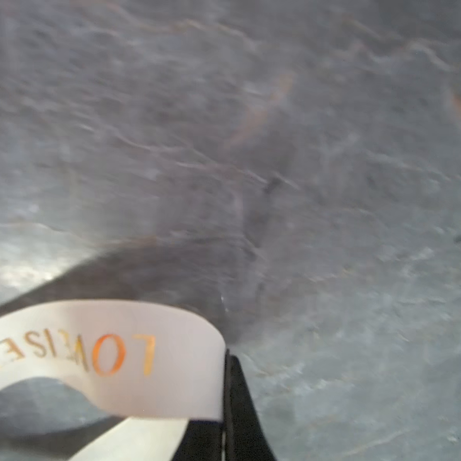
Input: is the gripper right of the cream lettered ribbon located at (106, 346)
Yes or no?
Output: yes
